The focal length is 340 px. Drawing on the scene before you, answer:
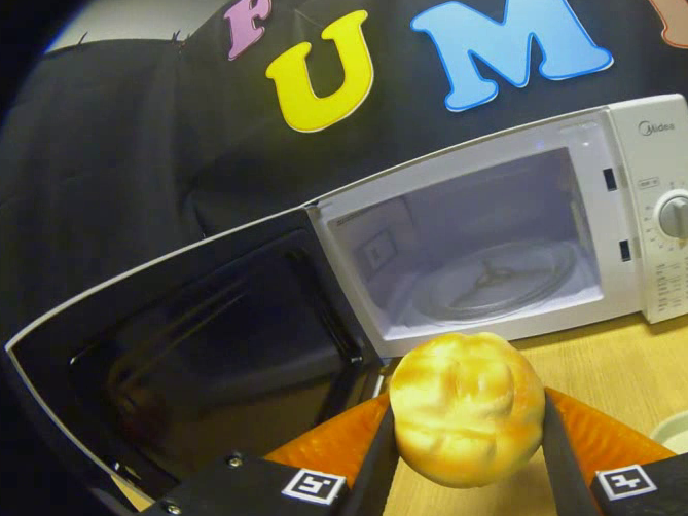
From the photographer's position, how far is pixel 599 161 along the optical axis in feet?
0.624

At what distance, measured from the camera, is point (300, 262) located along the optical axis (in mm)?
310

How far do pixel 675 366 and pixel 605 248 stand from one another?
136mm

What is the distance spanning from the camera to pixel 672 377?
0.150 metres

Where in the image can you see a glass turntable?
[494, 275]

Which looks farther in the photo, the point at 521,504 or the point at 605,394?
the point at 605,394

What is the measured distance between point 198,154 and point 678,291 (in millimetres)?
1165

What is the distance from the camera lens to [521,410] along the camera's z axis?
0.094 meters

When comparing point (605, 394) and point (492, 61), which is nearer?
point (605, 394)

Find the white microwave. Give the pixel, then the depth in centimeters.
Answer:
[657, 188], 16.8 centimeters

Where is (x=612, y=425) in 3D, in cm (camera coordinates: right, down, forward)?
(8.3, 6.8, 7.3)

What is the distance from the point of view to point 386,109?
630mm

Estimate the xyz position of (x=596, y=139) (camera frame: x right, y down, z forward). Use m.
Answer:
(0.179, -0.108, 0.185)

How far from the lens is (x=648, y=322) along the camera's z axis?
8.58 inches

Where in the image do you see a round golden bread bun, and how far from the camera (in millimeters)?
(468, 409), 98 millimeters

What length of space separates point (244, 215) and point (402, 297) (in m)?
0.643

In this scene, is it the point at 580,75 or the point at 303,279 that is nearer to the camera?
the point at 303,279

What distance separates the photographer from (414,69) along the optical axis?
571mm

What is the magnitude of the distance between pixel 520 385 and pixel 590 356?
210 mm

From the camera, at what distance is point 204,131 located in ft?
3.050
